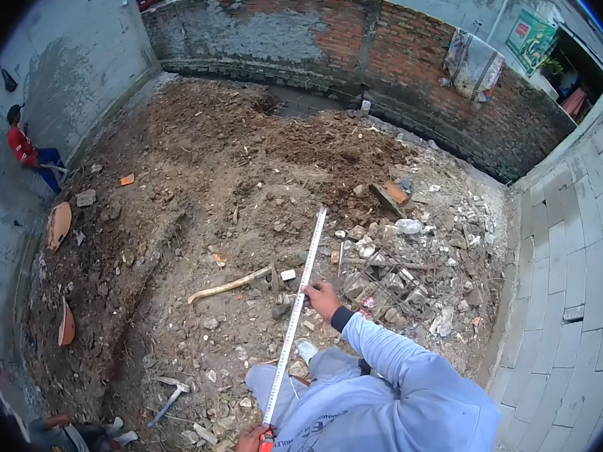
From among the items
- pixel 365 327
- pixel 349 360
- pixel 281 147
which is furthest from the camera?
pixel 281 147

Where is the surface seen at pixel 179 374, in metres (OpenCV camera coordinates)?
(-0.830, 0.993, 1.156)

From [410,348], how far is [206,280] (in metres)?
1.363

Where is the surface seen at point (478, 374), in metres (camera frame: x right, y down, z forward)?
(1.455, 1.219, 1.176)

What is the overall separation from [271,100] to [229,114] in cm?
68.1

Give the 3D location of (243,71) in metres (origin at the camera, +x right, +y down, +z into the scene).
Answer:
(-0.817, -2.137, 2.597)

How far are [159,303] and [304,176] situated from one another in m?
1.459

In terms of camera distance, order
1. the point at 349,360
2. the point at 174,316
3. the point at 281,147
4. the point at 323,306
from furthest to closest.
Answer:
the point at 281,147 > the point at 174,316 > the point at 349,360 > the point at 323,306

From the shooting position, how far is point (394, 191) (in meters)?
1.499

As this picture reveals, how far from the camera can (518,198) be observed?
61.45 inches

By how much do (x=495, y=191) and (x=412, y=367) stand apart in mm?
2659

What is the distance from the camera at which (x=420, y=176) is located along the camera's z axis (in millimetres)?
1707

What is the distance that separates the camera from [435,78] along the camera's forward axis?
5.758ft

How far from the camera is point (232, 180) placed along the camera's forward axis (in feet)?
6.116

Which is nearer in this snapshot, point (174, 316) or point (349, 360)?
point (349, 360)

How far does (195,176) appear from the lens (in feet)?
6.124

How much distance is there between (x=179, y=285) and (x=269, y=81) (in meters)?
2.667

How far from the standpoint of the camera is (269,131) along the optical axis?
2013 millimetres

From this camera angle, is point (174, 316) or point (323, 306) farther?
point (174, 316)

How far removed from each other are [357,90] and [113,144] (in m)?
3.015

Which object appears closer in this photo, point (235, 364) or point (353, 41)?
point (235, 364)

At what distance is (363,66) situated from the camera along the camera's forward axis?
6.773 feet

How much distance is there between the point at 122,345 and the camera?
123.6 centimetres
